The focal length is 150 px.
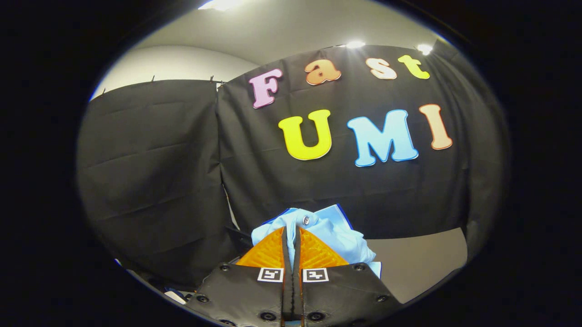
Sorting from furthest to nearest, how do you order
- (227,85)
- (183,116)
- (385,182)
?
(227,85) → (183,116) → (385,182)

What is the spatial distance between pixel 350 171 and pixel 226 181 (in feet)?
2.638

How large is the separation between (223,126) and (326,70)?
2.747 ft

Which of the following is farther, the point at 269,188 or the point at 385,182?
the point at 269,188

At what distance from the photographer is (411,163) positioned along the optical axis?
0.579 meters

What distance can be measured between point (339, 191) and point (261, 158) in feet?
1.712

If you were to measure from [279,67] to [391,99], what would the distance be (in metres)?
0.788

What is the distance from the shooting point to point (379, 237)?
667mm

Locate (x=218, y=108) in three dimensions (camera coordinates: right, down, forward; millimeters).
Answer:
(-601, -514, 958)

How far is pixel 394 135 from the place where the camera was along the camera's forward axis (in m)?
0.611

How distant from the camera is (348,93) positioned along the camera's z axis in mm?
698

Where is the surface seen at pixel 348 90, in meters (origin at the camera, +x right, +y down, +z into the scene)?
(0.304, -0.495, 0.696)

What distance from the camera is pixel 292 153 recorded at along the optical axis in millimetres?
869

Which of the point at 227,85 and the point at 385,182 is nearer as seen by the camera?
the point at 385,182

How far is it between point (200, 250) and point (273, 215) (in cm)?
64.0

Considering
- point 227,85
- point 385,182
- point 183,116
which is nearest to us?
point 385,182

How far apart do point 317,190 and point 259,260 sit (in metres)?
0.777

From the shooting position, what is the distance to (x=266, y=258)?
0.080 m

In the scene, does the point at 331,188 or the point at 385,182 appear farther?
the point at 331,188

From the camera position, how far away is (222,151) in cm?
96.6

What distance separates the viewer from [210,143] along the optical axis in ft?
3.047

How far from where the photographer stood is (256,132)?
89.7cm

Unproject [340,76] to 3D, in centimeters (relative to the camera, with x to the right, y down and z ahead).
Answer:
(27.3, -61.9, 69.5)
